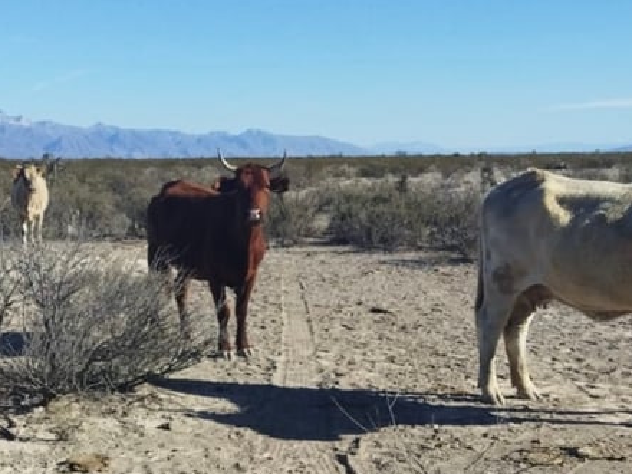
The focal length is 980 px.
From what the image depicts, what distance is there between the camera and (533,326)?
1133cm

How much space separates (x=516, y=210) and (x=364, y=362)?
7.31 feet

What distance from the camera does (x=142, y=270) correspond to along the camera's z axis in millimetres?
9374

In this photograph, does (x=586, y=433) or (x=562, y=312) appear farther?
(x=562, y=312)

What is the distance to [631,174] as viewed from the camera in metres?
32.8

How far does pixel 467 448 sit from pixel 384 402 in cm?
125

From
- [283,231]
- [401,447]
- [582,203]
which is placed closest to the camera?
[401,447]

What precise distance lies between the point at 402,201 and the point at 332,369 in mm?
13496

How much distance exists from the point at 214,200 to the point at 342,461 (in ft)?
13.6

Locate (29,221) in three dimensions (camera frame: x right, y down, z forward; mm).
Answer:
(-5036, -265, 16979)

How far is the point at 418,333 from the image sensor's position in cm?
1092

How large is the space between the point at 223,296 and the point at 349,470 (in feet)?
12.0

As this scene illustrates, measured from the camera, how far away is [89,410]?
23.7 ft

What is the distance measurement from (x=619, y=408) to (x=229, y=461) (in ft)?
10.7

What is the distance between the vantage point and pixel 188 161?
2347 inches

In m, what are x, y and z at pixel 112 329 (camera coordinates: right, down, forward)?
(-1.61, 0.74, 7.72)

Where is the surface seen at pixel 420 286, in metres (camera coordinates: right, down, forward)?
(1.51, 0.72, 14.48)

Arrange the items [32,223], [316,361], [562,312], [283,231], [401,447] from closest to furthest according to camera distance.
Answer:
1. [401,447]
2. [316,361]
3. [562,312]
4. [32,223]
5. [283,231]

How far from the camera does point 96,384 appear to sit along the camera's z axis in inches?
296

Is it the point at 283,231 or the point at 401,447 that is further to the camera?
the point at 283,231

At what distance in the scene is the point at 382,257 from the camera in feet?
58.8

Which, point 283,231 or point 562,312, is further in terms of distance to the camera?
point 283,231

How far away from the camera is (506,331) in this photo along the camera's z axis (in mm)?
8426
